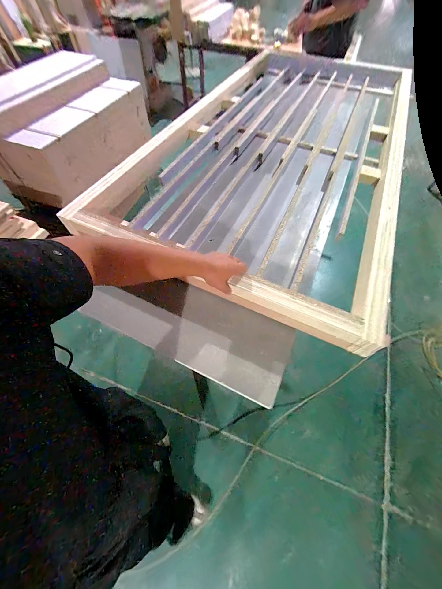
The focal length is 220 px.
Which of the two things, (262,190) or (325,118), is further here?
(325,118)

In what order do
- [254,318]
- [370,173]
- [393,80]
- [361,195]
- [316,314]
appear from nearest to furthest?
[316,314], [254,318], [370,173], [361,195], [393,80]

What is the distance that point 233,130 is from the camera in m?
1.10

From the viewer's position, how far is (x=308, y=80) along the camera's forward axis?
54.85 inches

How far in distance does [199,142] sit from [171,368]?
40.88 inches

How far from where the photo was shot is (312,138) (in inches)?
45.86

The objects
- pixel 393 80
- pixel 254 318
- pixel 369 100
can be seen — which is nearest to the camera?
pixel 254 318

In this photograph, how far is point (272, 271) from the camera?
0.69m

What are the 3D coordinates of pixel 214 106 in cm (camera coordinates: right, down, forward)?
(-3.6, -97.1, 114.0)

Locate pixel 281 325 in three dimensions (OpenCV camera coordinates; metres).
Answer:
(0.169, 0.087, 0.621)

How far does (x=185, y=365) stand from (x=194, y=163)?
88.1 centimetres

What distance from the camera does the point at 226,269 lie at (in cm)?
56.3

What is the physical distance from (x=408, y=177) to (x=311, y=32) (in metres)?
1.25

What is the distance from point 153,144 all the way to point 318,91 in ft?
3.64

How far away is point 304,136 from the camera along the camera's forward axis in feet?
3.80

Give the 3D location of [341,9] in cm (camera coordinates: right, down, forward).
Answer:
(80.3, -189.5, 147.0)

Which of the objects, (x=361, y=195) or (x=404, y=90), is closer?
(x=361, y=195)

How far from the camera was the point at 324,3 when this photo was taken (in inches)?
56.13

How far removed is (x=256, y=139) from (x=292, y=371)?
4.011 ft

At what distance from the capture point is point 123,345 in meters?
0.59

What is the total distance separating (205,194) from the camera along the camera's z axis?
0.89 metres

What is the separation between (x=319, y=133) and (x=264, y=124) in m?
0.30
